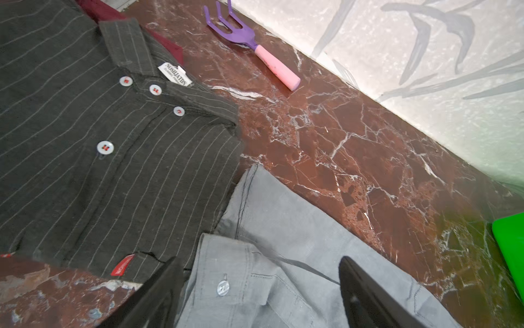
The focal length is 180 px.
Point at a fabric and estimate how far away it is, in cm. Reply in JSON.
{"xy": [90, 207], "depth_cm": 15.1}
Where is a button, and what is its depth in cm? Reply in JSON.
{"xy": [104, 147], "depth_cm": 16.6}
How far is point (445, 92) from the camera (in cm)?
42.2
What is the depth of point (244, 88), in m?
0.326
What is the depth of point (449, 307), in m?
0.313
